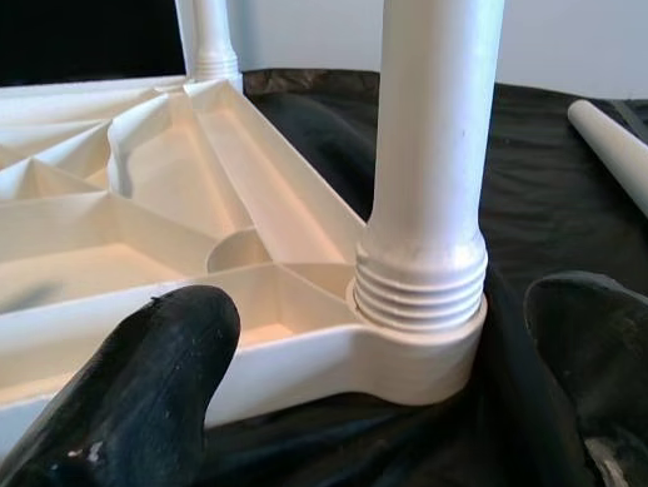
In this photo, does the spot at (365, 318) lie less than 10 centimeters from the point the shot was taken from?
no
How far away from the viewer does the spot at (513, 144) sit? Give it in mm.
481 millimeters
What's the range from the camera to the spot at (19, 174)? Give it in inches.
13.6 inches
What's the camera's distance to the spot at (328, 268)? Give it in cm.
21.9 centimeters
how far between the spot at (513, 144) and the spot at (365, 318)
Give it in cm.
36.5 centimeters
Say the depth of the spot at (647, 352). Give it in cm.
6.7 centimeters
